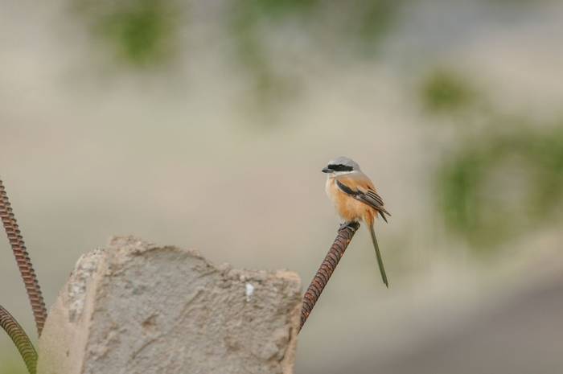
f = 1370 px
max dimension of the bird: 0.23 m.
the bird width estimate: 0.07 m.
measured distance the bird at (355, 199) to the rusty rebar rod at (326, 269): 0.53 m.
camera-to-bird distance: 2.29 m.
